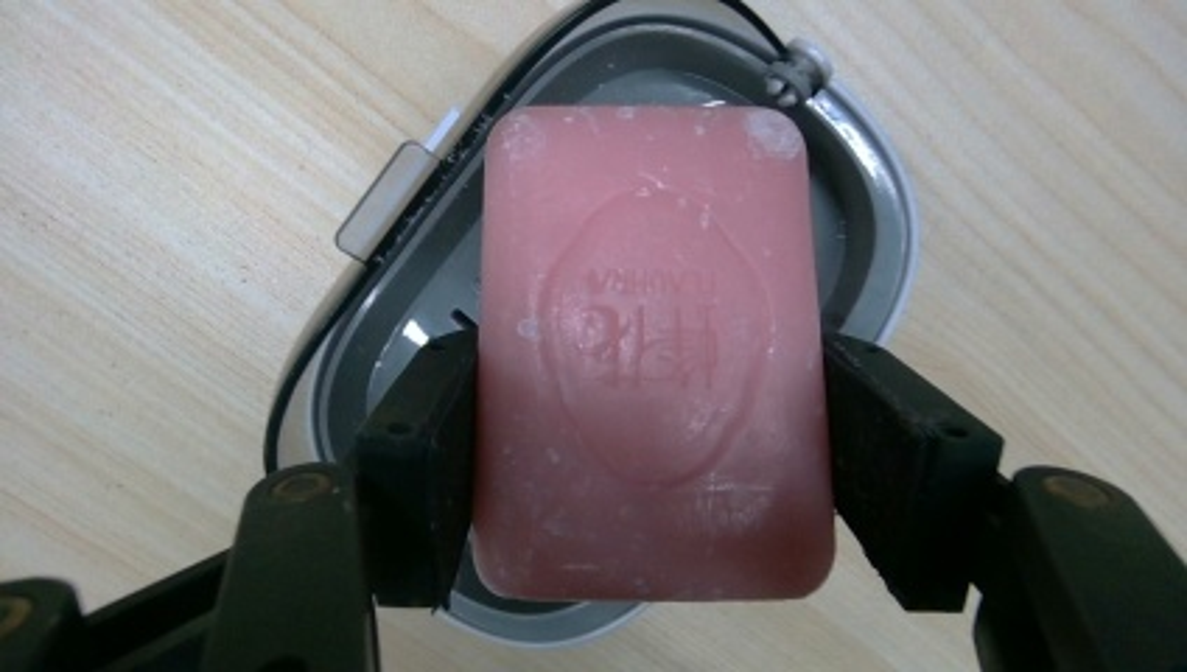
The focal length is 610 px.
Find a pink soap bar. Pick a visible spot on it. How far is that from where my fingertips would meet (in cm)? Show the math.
Where the fingertips would meet: pixel (640, 371), depth ≈ 11.2 cm
Pink soap bar: pixel (653, 494), depth ≈ 8.4 cm
Ahead = object depth − fingertip depth = 8.4 − 11.2 = -2.8 cm
Right of the fingertips ≈ 0.0 cm
Down from the fingertips ≈ 1.5 cm
Distance = √(ahead² + right² + down²) = √((-2.8)² + 0.0² + 1.5²) = 3.2 cm
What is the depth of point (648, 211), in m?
0.086
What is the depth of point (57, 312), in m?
0.157
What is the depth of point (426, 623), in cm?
18.0
